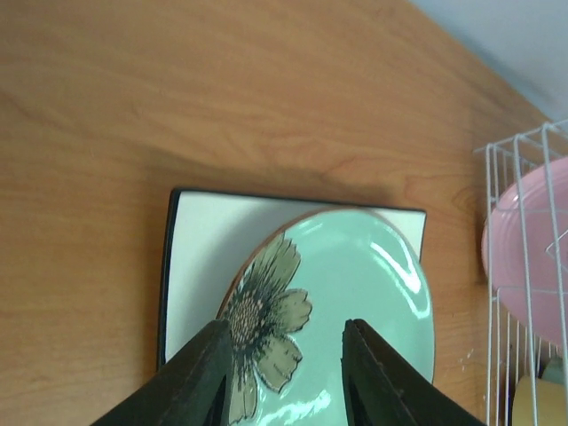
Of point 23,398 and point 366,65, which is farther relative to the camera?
point 366,65

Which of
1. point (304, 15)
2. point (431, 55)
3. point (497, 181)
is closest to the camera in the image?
point (304, 15)

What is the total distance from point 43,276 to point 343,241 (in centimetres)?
16.6

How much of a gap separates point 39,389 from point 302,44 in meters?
0.259

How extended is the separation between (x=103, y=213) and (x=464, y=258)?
364 mm

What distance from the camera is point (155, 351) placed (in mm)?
178

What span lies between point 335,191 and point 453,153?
19.8 cm

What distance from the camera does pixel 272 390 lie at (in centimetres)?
19.5

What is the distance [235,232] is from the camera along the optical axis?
186mm

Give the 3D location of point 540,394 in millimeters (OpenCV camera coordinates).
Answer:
(286, 199, 379)

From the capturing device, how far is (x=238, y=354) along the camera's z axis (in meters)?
0.180

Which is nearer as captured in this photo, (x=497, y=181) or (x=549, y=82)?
(x=497, y=181)

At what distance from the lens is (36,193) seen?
152mm

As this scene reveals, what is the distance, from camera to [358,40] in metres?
0.300

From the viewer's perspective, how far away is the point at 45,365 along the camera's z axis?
0.489ft

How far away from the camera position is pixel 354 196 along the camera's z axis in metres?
0.280

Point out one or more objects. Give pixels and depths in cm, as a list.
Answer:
- white square plate (199, 240): 17.3 cm

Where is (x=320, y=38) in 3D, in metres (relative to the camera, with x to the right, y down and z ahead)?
(0.031, -0.138, 0.271)
